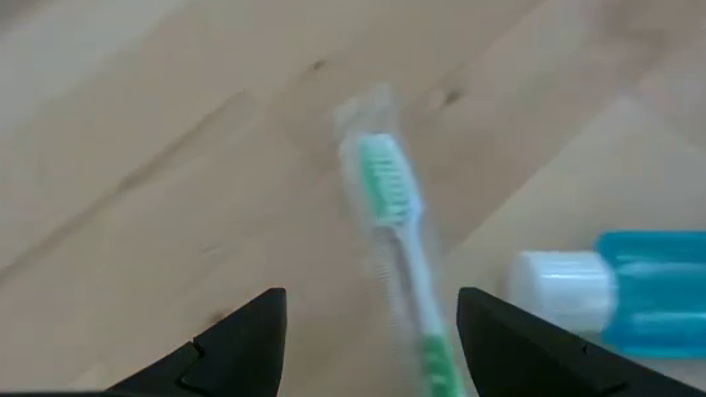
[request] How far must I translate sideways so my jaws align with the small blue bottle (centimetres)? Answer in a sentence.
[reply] It's 7.8 cm to the right.
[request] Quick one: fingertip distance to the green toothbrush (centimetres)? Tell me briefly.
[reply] Estimated at 4.8 cm.
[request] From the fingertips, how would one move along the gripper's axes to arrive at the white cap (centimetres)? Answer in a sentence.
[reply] Travel 5.2 cm to the right, 0.1 cm up and 0.5 cm forward.
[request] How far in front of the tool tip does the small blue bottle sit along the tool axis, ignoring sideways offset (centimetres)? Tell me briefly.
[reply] About 0.6 cm along the axis.
